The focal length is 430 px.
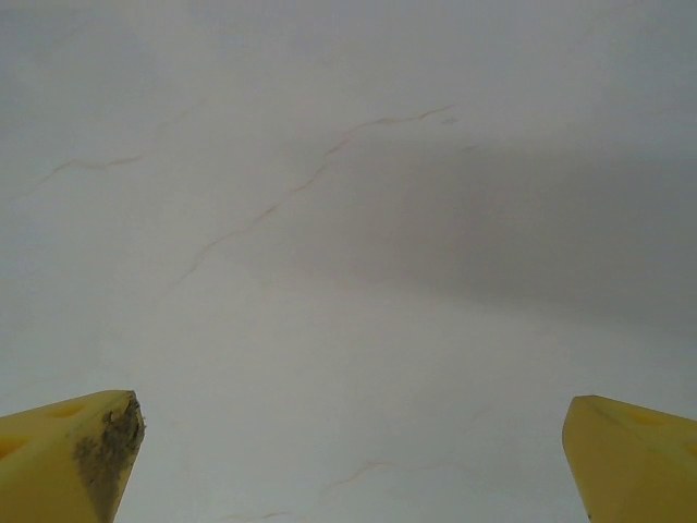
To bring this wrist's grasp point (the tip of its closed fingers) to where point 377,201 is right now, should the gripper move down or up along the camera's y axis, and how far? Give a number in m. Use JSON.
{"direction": "up", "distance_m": 0.072}

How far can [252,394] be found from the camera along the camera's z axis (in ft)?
0.815

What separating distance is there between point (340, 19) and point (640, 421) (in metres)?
0.330

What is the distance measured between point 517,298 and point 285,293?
0.442 feet

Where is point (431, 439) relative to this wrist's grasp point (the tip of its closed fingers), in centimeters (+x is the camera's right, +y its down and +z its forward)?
(4.3, 5.9, 12.7)

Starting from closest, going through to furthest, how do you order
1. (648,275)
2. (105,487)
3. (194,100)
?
(105,487) < (648,275) < (194,100)

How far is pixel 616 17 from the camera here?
0.273 metres

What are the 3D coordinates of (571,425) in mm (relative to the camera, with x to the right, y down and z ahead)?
(49, 36, 93)

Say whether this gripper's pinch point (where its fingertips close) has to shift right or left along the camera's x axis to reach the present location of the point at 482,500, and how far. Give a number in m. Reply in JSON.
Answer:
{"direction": "right", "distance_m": 0.065}

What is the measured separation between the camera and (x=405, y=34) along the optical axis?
1.002 feet

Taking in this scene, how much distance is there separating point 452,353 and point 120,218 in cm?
24.9

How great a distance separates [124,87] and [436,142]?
0.261 meters

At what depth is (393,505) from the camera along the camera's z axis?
21.5 centimetres

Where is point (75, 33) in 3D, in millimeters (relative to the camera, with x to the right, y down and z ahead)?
(-246, -207, 385)

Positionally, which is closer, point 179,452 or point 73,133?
point 179,452

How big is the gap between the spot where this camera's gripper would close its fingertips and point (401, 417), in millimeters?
146

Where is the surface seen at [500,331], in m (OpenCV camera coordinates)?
(0.083, 0.038, 0.231)

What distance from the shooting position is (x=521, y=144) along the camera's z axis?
0.261m

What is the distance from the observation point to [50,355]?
11.24 inches

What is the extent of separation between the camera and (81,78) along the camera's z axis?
14.38 inches

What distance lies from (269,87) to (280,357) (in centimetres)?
19.8

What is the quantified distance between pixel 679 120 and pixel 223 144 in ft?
0.947

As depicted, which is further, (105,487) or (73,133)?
(73,133)

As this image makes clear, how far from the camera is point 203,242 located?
0.288 meters

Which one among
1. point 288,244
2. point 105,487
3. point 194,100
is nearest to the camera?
point 105,487

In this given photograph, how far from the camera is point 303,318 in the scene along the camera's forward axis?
0.257 metres

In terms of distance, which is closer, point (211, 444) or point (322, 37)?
point (211, 444)
